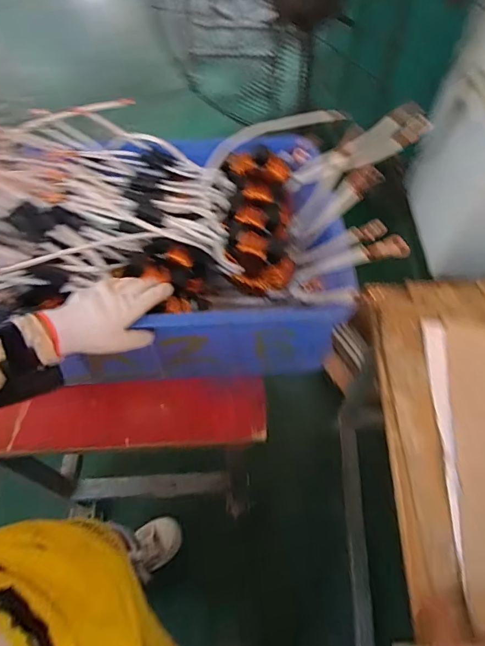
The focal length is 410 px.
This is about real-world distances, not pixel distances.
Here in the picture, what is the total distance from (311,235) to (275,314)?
0.201 meters

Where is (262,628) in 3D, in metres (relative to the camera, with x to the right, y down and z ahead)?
(0.046, 0.618, 1.073)

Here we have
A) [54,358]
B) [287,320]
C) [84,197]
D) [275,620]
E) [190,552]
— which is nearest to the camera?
[54,358]

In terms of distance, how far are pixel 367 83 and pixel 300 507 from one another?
70.33 inches

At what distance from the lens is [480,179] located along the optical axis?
1.203 m

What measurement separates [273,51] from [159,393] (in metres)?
2.414

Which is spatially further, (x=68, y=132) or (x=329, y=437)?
(x=329, y=437)

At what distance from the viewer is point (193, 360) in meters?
0.725

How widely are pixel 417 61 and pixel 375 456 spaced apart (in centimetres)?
159.8

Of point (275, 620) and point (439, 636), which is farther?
point (275, 620)

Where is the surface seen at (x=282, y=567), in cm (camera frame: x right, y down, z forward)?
(9.6, 54.0, 114.1)

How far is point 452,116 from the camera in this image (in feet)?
4.046

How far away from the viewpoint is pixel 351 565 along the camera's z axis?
1.083m

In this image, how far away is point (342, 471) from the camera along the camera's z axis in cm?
123.3

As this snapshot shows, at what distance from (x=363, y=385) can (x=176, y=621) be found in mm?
715

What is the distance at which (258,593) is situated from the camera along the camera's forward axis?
1.118 m

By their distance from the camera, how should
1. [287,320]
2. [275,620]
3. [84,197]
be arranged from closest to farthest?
[287,320]
[84,197]
[275,620]

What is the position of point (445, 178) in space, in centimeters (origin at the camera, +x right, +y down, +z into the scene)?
(73.3, -53.1, 137.1)

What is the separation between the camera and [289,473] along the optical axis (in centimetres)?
128.1

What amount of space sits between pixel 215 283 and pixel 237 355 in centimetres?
18.2

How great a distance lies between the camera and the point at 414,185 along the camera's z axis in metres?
1.552

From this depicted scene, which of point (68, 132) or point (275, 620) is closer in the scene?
point (68, 132)

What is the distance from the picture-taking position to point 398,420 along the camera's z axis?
68.3 centimetres
